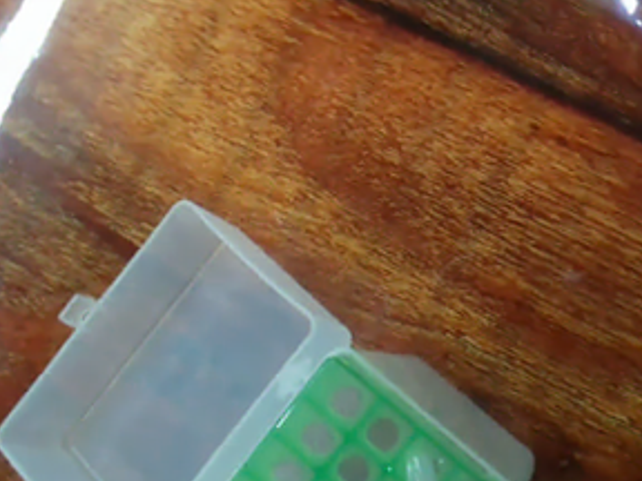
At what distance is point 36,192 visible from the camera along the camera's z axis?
1.695 feet

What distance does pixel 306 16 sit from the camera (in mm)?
493

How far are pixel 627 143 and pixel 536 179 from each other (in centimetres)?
4.7

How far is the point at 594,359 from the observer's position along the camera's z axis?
47.3cm

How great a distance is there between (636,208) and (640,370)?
7.8 centimetres

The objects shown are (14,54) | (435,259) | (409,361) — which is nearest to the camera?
(409,361)

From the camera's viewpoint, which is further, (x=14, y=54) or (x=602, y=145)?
(x=14, y=54)

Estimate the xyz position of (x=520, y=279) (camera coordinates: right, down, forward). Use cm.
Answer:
(9.6, 1.9, 47.8)

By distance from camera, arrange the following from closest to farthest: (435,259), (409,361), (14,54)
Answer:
(409,361) < (435,259) < (14,54)

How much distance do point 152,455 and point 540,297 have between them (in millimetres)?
196

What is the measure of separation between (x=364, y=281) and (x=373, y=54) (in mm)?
111

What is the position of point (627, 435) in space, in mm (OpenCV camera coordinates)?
(146, 94, 470)

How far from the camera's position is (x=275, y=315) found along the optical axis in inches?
18.86

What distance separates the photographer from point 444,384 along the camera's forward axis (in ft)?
1.533

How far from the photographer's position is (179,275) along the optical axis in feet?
1.577

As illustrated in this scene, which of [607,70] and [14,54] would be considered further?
[14,54]

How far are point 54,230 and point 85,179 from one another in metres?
0.030

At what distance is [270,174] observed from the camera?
498mm

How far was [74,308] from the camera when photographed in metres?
0.514

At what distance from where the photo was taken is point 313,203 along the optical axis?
1.623 ft

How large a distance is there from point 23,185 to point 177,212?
0.088m

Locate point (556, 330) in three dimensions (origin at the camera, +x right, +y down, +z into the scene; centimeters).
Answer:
(11.3, 4.4, 47.6)

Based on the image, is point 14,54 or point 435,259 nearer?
point 435,259
